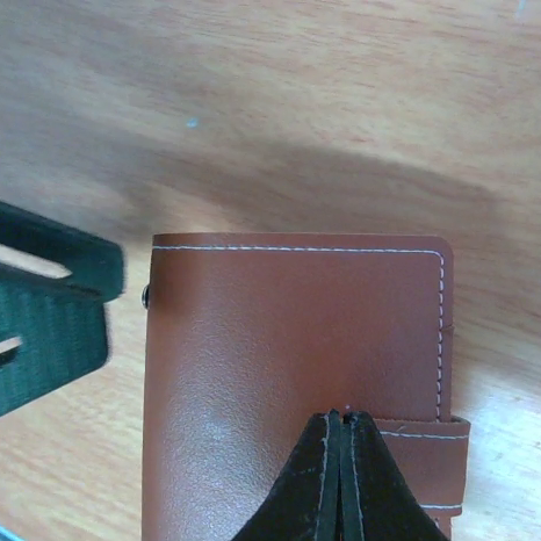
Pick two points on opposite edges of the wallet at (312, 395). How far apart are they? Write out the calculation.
Actual size ≈ 7.2 cm
Edge pixels: (145, 395), (449, 395)
Apparent size = 449 - 145 = 304 px
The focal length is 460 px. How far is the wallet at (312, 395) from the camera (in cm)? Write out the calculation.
Depth = focal length * actual size / apparent size = 460 * 7.2 / 304 = 10.9 cm
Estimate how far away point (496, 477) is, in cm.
13.4
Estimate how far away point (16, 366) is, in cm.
8.4
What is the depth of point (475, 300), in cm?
12.9
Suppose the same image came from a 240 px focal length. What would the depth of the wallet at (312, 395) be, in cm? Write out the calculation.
Depth = focal length * actual size / apparent size = 240 * 7.2 / 304 = 5.7 cm
